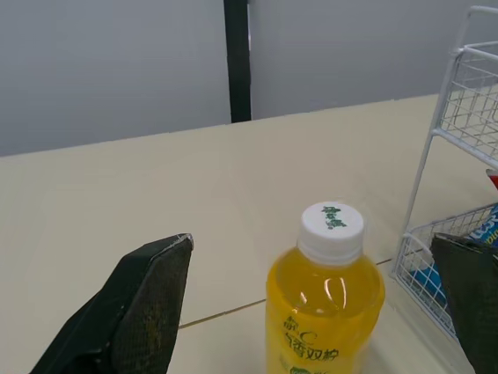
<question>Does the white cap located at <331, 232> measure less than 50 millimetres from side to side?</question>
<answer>yes</answer>
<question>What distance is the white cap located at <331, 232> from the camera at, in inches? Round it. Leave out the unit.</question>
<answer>6</answer>
